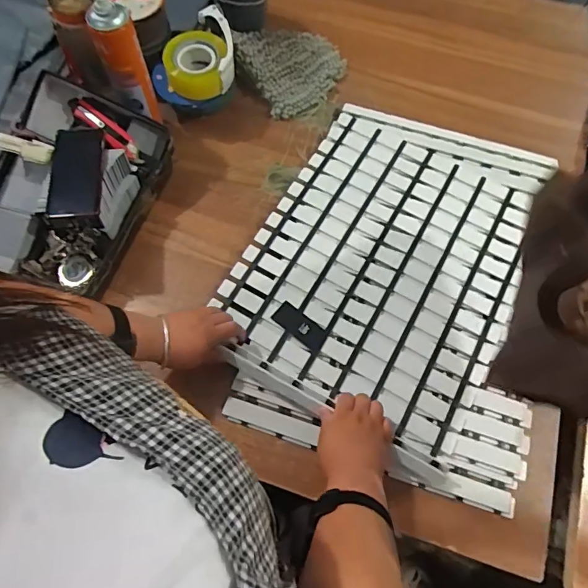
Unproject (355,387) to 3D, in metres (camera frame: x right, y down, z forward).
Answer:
(0.094, 0.142, 0.690)

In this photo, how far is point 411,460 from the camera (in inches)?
24.60

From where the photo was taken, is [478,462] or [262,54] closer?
[478,462]

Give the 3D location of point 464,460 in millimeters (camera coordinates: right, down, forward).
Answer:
(250, 245, 664)

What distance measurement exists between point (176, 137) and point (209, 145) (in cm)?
7.3

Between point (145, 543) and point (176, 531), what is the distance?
1.7 centimetres

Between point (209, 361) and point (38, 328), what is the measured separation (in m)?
0.390

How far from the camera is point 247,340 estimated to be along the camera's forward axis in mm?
718

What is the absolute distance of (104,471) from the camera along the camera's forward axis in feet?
0.828

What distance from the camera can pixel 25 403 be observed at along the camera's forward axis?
0.265 m

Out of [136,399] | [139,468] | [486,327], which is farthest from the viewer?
[486,327]

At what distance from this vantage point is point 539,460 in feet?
2.212

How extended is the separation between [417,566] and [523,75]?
1.336 meters

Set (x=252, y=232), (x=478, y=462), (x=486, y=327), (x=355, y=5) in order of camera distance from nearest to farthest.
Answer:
(x=478, y=462)
(x=486, y=327)
(x=252, y=232)
(x=355, y=5)

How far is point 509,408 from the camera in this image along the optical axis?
0.695 m

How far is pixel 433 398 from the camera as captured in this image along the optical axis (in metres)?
0.691

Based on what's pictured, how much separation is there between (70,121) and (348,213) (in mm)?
526

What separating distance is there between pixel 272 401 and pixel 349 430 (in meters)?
0.143

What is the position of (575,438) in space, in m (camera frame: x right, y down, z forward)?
(0.419, 0.215, 0.671)

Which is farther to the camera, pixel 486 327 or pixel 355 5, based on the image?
pixel 355 5

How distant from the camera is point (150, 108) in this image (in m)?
0.885

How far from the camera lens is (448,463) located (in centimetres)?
66.3

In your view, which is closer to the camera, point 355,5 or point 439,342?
point 439,342
